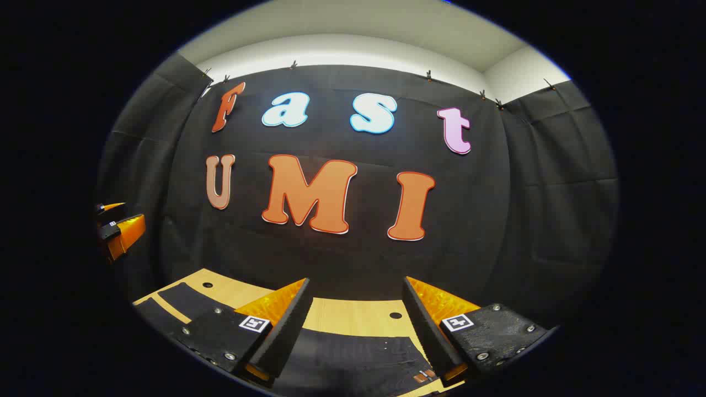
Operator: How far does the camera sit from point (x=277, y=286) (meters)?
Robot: 0.696
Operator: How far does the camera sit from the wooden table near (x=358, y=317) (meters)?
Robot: 0.584
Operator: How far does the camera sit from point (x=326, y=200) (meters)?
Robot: 0.647
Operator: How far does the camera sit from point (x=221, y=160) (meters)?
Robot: 0.661
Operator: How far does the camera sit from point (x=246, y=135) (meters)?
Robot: 0.661
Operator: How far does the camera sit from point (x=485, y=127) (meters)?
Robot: 0.689
